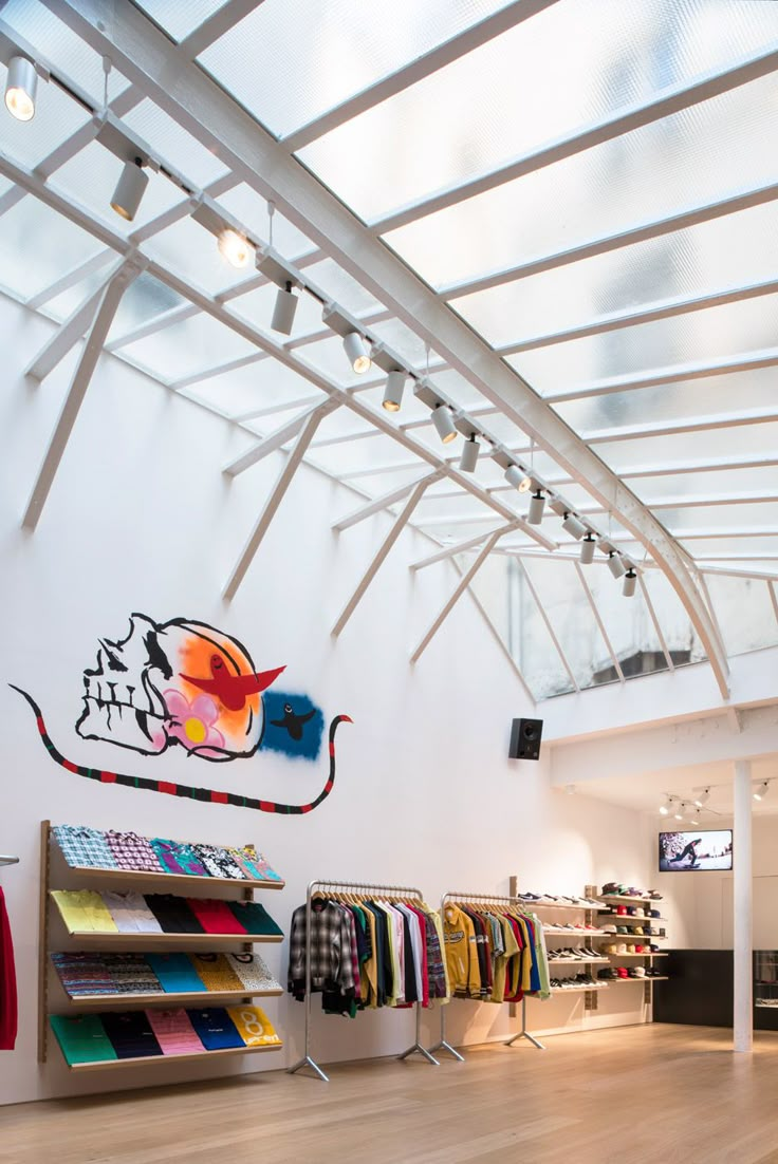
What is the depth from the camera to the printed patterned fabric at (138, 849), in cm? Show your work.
Edge pixels: (105, 834), (164, 870)
Real span parallel to the image plane ~ 43.8 cm
Span in the image = sqrt((164 - 105)**2 + (870 - 834)**2) = 69 px
Focal length ~ 1020 px
Depth = focal length * real span / span in the image = 1020 * 43.8 / 69 = 647.5 cm
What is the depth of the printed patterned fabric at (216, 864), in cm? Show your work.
Edge pixels: (192, 845), (248, 879)
Real span parallel to the image plane ~ 43.9 cm
Span in the image = sqrt((248 - 192)**2 + (879 - 845)**2) = 66 px
Depth = focal length * real span / span in the image = 1020 * 43.9 / 66 = 678.5 cm
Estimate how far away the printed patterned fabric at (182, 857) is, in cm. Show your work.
Edge pixels: (150, 841), (208, 875)
Real span parallel to the image plane ~ 43.8 cm
Span in the image = sqrt((208 - 150)**2 + (875 - 841)**2) = 67 px
Depth = focal length * real span / span in the image = 1020 * 43.8 / 67 = 666.8 cm
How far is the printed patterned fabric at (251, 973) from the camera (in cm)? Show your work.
Edge pixels: (228, 956), (281, 993)
Real span parallel to the image plane ~ 44.3 cm
Span in the image = sqrt((281 - 228)**2 + (993 - 956)**2) = 65 px
Depth = focal length * real span / span in the image = 1020 * 44.3 / 65 = 695.2 cm
